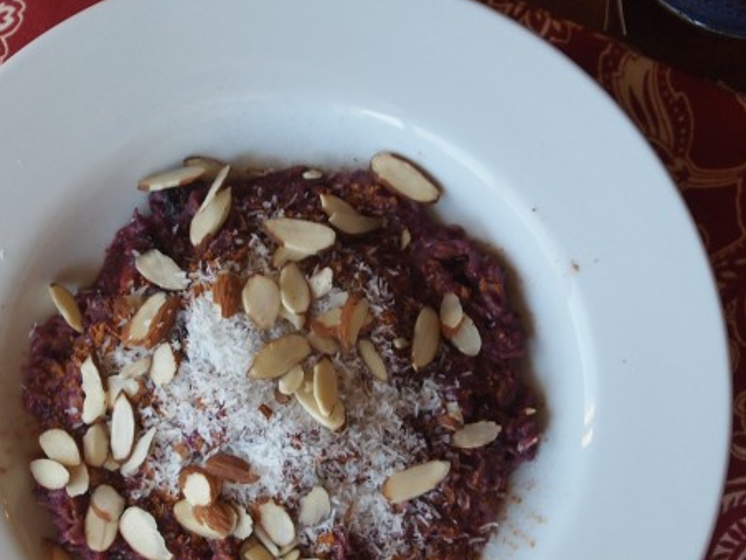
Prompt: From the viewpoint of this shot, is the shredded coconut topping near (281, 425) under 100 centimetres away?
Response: Yes

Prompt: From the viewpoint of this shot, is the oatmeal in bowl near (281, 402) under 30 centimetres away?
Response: No

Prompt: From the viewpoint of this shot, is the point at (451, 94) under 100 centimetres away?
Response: Yes

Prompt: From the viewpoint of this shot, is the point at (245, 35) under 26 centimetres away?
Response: No

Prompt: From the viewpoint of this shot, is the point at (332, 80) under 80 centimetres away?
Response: Yes

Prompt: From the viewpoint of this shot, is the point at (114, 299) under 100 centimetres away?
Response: Yes

